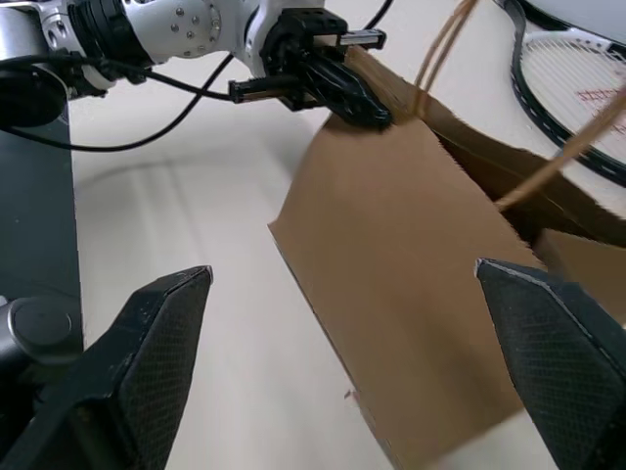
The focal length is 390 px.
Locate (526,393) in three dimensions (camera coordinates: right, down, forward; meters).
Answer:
(0.047, 0.034, 0.081)

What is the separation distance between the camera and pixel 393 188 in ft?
0.74

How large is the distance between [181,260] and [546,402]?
30.1cm

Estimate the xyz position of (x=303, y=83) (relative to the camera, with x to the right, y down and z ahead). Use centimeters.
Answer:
(-0.3, -10.0, 25.7)

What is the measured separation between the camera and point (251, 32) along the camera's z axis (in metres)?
0.26

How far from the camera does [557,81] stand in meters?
0.53

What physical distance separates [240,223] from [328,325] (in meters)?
0.13

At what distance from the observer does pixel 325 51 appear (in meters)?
0.26

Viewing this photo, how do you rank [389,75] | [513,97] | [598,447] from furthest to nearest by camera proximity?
[513,97] > [389,75] > [598,447]

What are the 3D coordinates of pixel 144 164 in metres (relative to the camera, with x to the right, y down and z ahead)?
(-0.163, -0.069, 0.382)

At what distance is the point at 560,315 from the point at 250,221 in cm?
30.9

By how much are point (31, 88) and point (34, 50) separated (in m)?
0.03

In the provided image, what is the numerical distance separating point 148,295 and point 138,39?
0.854 feet

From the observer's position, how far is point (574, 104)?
1.649 ft

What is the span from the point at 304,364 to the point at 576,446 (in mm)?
236

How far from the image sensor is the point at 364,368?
268 millimetres

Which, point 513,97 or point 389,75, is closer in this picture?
point 389,75

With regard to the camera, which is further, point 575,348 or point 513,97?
point 513,97

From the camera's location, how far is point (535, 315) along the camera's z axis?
3.04 inches

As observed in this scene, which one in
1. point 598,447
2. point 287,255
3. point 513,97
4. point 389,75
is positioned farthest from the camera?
point 513,97

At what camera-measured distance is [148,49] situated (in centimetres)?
27.6

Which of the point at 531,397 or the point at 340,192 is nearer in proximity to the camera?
the point at 531,397

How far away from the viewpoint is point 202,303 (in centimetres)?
9.7
